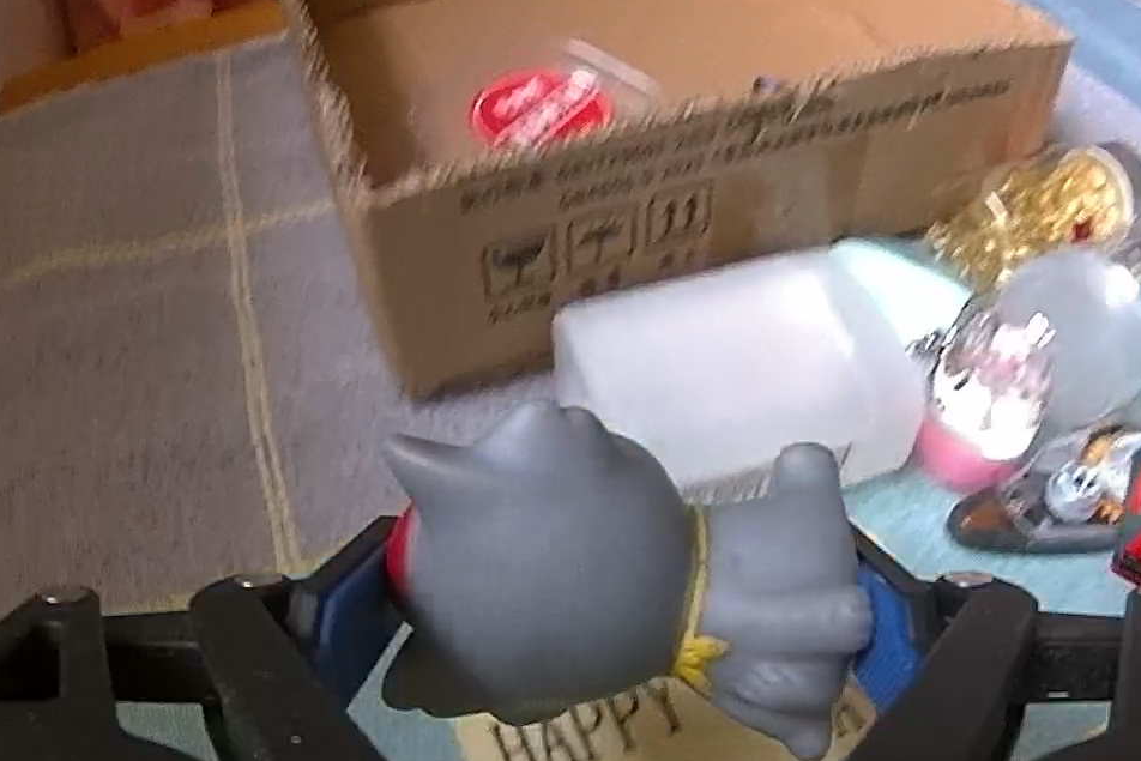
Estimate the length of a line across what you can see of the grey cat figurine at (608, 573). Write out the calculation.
True span ≈ 6.8 cm
Edge pixels: (391, 547), (869, 606)
Span in pixels = sqrt((869 - 391)^2 + (606 - 547)^2) = 482 px
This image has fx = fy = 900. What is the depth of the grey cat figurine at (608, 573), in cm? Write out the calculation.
Depth = focal length * true span / span in pixels = 900 * 6.8 / 482 = 12.7 cm
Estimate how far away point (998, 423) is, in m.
0.223
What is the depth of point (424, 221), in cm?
21.1
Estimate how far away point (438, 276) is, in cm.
22.6
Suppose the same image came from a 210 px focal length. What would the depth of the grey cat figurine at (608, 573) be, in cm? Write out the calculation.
Depth = focal length * true span / span in pixels = 210 * 6.8 / 482 = 3.0 cm
